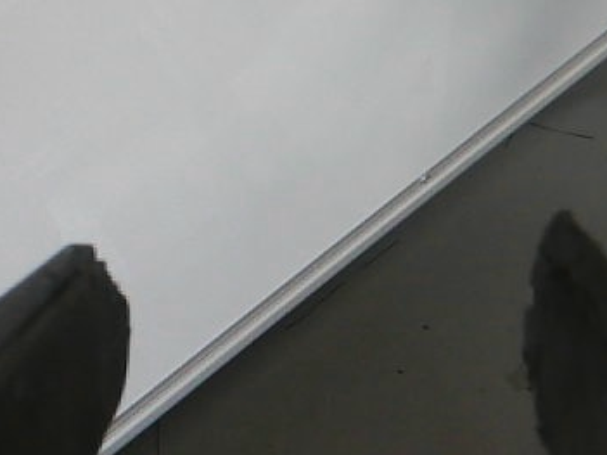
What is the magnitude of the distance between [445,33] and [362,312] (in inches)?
30.35

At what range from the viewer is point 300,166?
458mm

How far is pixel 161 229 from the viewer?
42.9 cm

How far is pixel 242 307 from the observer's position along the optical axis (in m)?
0.481

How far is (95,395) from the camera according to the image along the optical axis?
113 millimetres

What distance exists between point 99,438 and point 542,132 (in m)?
1.262

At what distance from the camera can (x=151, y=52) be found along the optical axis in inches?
15.17

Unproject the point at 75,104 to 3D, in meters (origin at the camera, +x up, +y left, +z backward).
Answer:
(0.055, 0.102, -0.378)

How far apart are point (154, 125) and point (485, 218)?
912mm

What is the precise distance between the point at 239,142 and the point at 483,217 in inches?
34.34

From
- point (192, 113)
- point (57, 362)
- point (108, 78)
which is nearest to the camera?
point (57, 362)

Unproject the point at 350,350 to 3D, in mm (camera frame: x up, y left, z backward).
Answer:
(-166, -64, -1191)

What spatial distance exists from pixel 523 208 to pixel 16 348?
47.89 inches

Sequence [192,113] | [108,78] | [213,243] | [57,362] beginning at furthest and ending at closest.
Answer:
[213,243] > [192,113] > [108,78] > [57,362]

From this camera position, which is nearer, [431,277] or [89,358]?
[89,358]

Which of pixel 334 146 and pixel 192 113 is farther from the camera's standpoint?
pixel 334 146

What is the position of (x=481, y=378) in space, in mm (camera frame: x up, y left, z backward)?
(-198, -238, -1166)

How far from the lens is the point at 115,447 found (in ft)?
1.549

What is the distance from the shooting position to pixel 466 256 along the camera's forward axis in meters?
1.230

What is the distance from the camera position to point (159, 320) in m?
0.455

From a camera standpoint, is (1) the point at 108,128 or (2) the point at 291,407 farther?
(2) the point at 291,407

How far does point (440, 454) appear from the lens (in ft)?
3.721

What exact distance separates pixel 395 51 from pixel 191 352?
19.8cm
